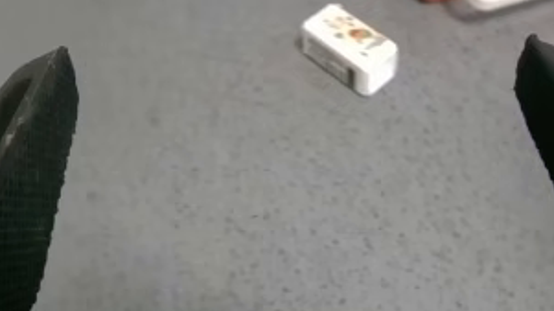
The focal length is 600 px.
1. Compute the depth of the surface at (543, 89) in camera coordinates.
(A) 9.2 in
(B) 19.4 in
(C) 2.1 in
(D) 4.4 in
D
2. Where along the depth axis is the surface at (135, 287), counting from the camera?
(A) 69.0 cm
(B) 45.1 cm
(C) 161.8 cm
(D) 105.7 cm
B
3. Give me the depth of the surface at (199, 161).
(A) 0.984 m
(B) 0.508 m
B
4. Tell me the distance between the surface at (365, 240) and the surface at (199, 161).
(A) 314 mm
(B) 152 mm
B
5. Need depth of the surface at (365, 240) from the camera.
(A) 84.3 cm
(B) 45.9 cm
B
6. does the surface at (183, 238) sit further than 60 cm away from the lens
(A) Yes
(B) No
B
